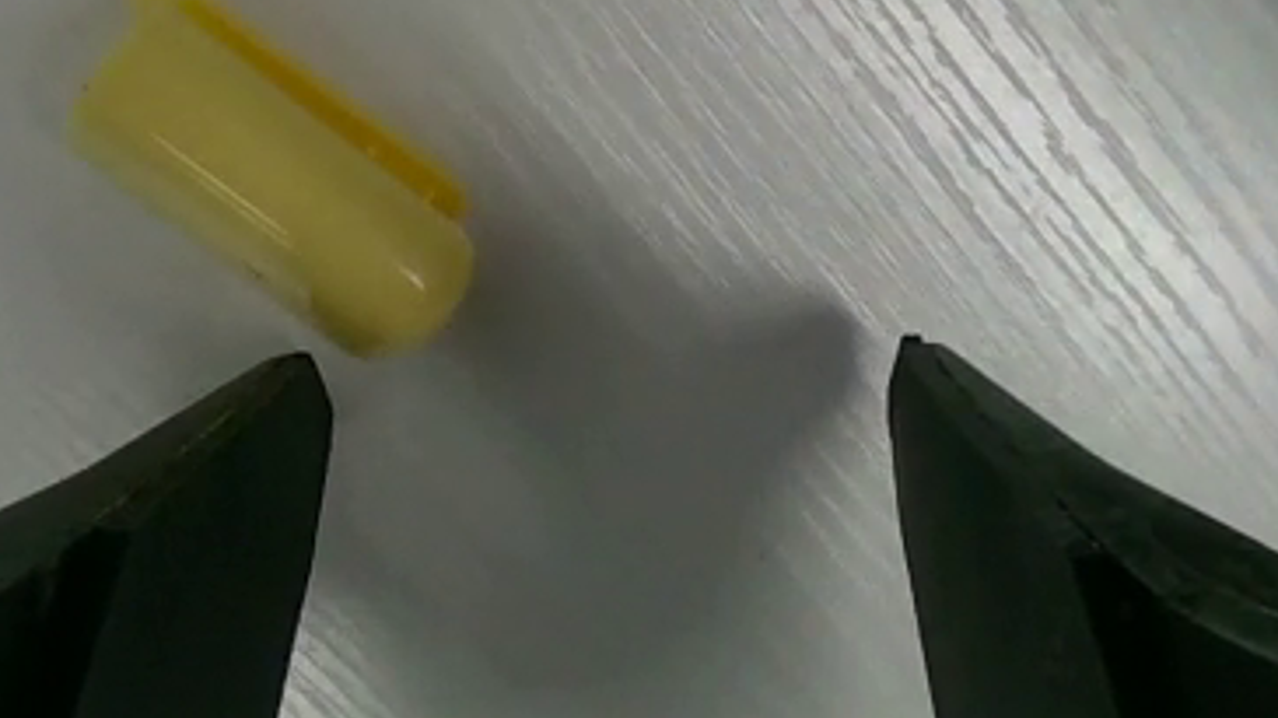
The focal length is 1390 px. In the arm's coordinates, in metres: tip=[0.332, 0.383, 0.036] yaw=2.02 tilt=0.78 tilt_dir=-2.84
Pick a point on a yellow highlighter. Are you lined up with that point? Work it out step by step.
Yellow highlighter: pixel (201, 117)
Going straight down, the gripper lands at: (601, 368)
Gap right in the picture ≈ -0.039 m
Gap up in the picture ≈ 0.029 m
Picture right, in the arm's axes = (cos(yaw), sin(yaw)) = (cos(2.02), sin(2.02)) = (-0.434, 0.901)
Picture up, in the arm's axes = (-sin(yaw), cos(yaw)) = (-0.901, -0.434)
Move = gap right × picture right + gap up × picture up = -0.039 × (-0.434, 0.901) + 0.029 × (-0.901, -0.434) = (-0.009, -0.048) m
New position = tip + move = (0.332, 0.383) + (-0.009, -0.048) = (0.323, 0.335) m
Distance to move = √((-0.009)² + (-0.048)²) = 0.049 m
Lined up (within 0.02 m)? 0.049 ≥ 0.02, so no
